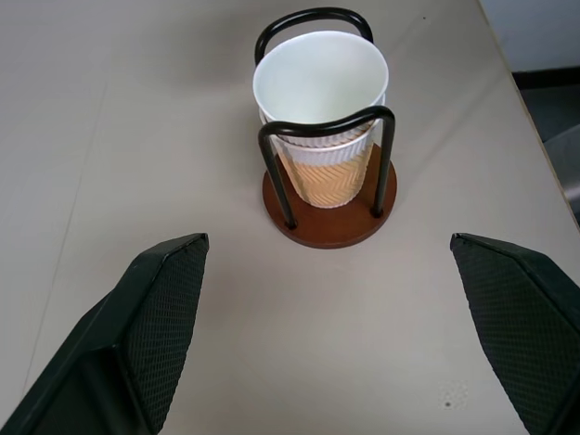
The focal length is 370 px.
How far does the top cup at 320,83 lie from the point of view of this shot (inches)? 9.2 inches.
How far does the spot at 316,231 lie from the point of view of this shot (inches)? 10.7 inches.
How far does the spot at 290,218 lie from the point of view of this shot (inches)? 10.2 inches.
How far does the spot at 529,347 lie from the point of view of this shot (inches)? 2.7 inches.
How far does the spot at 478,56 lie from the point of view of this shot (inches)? 13.1 inches.
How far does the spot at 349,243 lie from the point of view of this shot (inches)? 10.5 inches.
